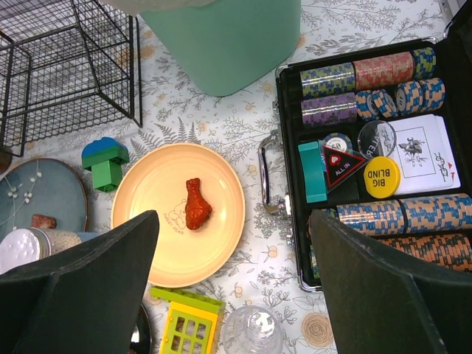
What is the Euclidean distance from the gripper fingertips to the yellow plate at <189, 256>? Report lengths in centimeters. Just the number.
27.2
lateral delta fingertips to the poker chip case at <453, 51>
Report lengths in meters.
right 0.259
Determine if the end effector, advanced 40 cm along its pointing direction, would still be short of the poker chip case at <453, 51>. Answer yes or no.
no
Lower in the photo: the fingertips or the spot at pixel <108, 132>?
the fingertips
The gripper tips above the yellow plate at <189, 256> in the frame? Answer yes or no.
yes
